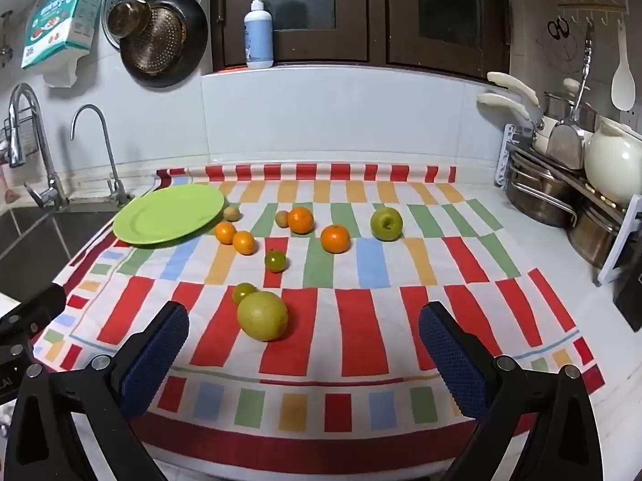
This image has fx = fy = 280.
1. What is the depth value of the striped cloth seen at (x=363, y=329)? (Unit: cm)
~27.2 cm
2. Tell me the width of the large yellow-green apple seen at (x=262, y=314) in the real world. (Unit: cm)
~5.1 cm
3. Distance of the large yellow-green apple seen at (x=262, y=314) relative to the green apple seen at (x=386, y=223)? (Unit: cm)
~23.5 cm
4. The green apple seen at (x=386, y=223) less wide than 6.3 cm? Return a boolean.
true
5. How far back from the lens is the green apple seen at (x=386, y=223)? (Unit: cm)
~39.8 cm
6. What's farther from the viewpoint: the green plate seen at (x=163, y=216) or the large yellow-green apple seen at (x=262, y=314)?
the green plate
